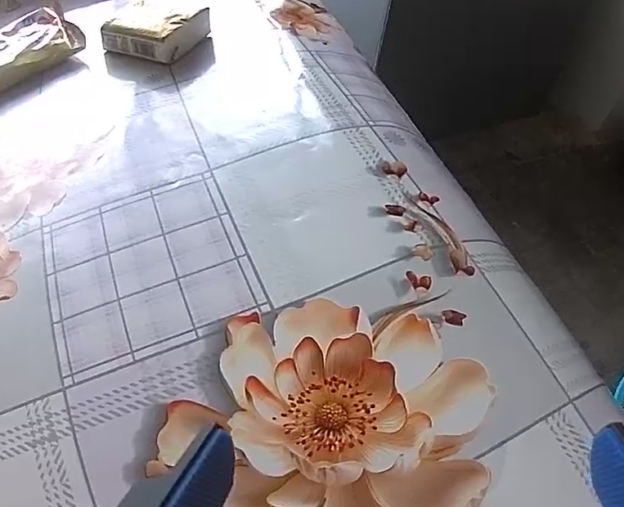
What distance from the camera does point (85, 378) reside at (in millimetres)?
195

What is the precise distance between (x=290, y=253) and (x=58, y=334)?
4.58 inches

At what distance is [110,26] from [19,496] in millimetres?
320

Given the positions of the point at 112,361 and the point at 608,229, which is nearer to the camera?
the point at 112,361

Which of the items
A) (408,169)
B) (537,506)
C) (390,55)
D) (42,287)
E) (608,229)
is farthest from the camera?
(608,229)

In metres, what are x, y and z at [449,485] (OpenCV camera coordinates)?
(0.050, 0.088, 0.172)

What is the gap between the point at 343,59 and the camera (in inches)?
14.20

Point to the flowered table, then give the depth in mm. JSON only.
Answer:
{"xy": [121, 242], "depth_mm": 240}

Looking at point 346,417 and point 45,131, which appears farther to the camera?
point 45,131

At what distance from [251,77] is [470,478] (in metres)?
0.28

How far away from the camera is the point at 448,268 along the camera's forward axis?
0.24m

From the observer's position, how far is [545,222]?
0.92 m

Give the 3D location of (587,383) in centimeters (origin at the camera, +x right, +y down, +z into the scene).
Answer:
(13.1, 6.1, 21.0)

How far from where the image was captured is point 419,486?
172 millimetres

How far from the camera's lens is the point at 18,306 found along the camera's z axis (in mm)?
215

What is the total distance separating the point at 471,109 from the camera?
3.361 ft

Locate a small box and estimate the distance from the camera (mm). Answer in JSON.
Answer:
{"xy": [154, 33], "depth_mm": 325}

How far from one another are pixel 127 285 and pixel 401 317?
0.13m

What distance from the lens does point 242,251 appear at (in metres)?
0.24
